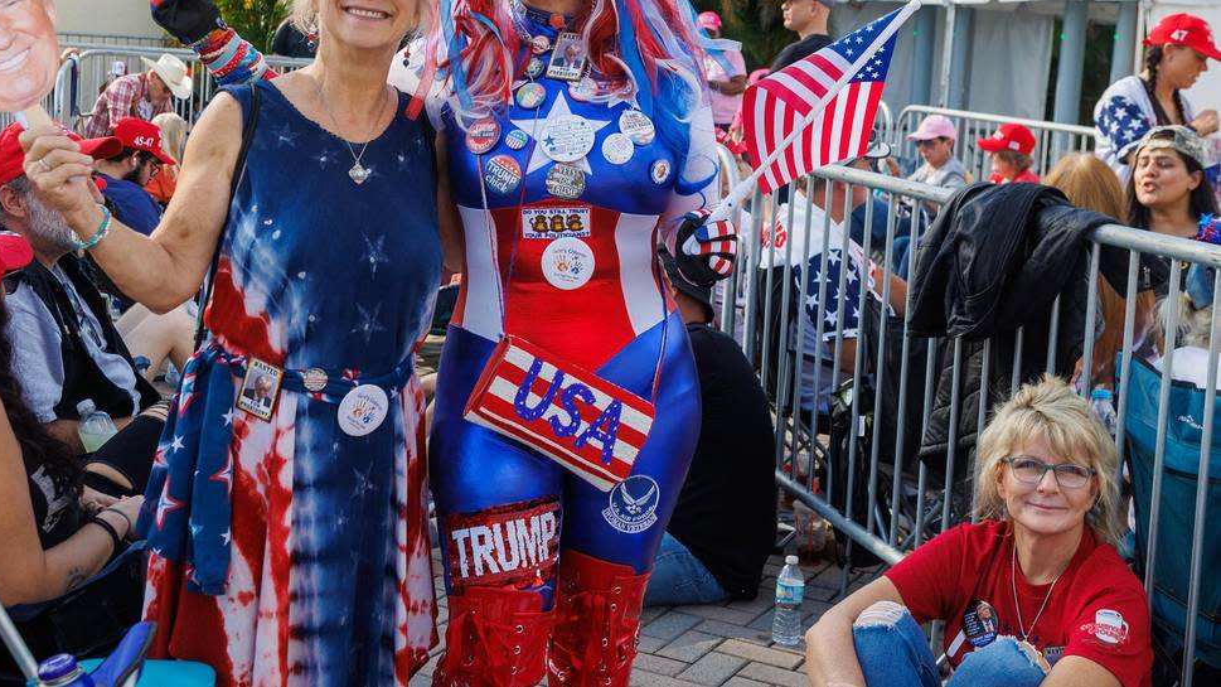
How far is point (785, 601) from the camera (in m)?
4.355
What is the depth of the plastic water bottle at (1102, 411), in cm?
353.1
